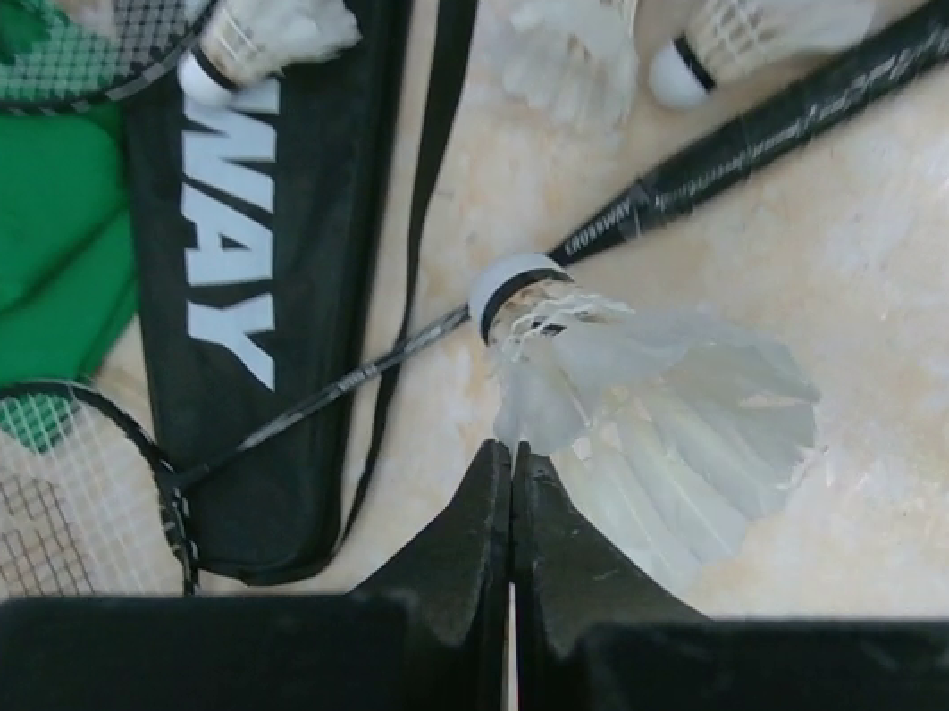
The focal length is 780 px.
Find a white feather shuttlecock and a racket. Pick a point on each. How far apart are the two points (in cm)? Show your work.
White feather shuttlecock: pixel (588, 40), depth ≈ 29.3 cm
Racket: pixel (31, 495), depth ≈ 40.1 cm
Gap in the image plane ≈ 34.1 cm
Depth gap = 40.1 − 29.3 = 10.8 cm
Total distance = √(gap in the image plane² + depth gap²) = √(34.1² + 10.8²) = 35.8 cm
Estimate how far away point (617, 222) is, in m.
0.313
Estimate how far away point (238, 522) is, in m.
0.364
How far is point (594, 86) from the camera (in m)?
0.332
